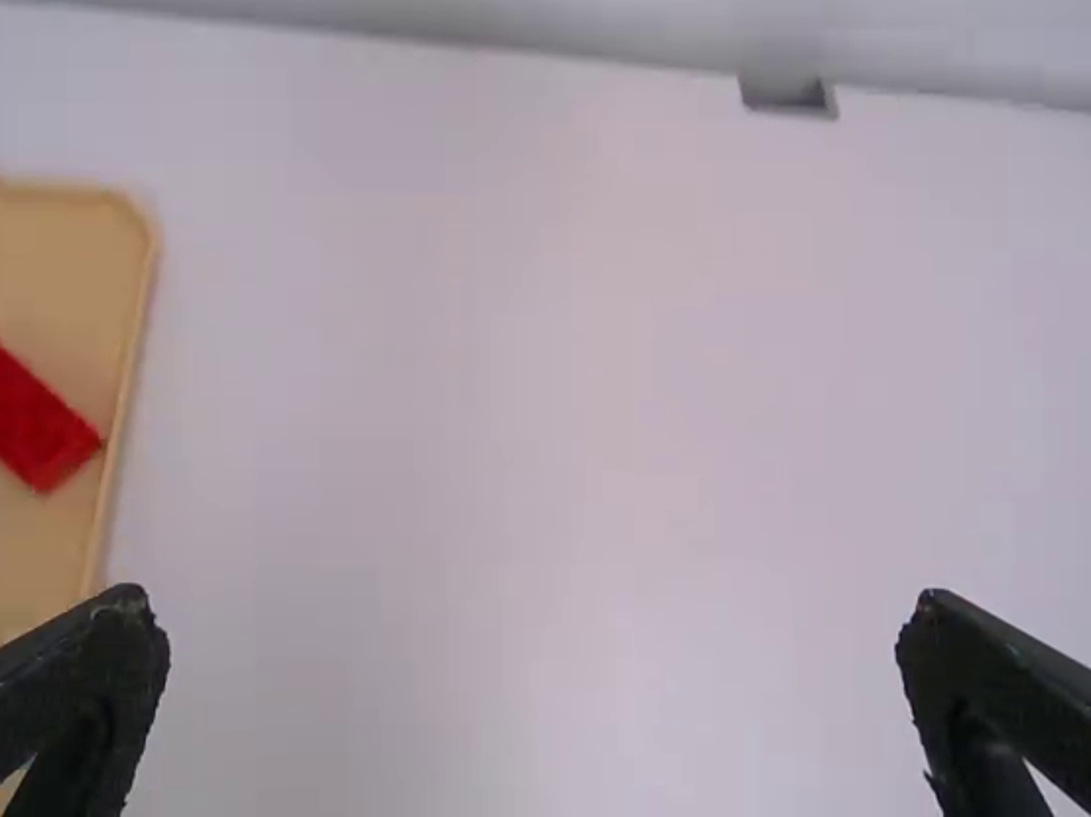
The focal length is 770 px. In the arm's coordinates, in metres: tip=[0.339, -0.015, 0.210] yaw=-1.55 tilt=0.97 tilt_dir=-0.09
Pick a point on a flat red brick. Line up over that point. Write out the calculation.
Flat red brick: at (14, 414)
Going straight down, the gripper lands at: (434, 728)
Error right in the picture: about -0.176 m
Error up in the picture: about 0.111 m
Picture right, in the arm's axes = (cos(yaw), sin(yaw)) = (cos(-1.55), sin(-1.55)) = (0.021, -1.000)
Picture up, in the arm's axes = (-sin(yaw), cos(yaw)) = (1.000, 0.021)
Move = error right * picture right + error up * picture up = -0.176 * (0.021, -1.000) + 0.111 * (1.000, 0.021) = (0.107, 0.178) m
Goal = tip + move = (0.339, -0.015) + (0.107, 0.178) = (0.446, 0.163) m
Length of the move = sqrt(0.107^2 + 0.178^2) = 0.208 m
Already lined up (within 0.02 m)? 0.208 >= 0.02, so no
